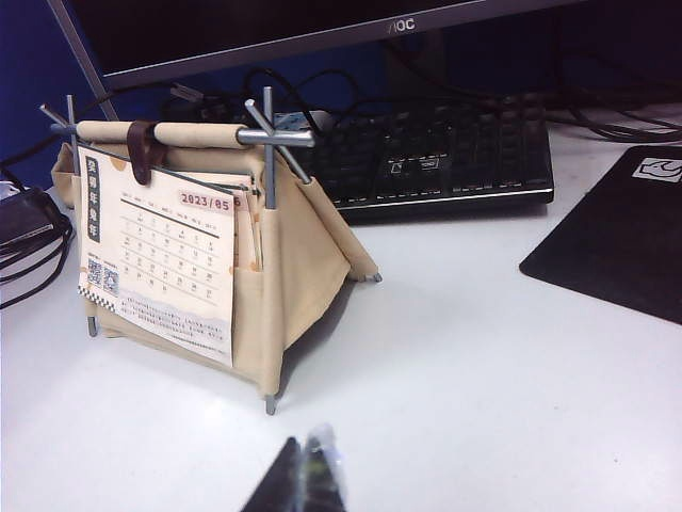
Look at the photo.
forward gap from fingertips along the gripper's axis to the black keyboard at (437, 149): 35.2 cm.
the black keyboard at (437, 149) lateral position vs fingertips: Right: 8.1 cm.
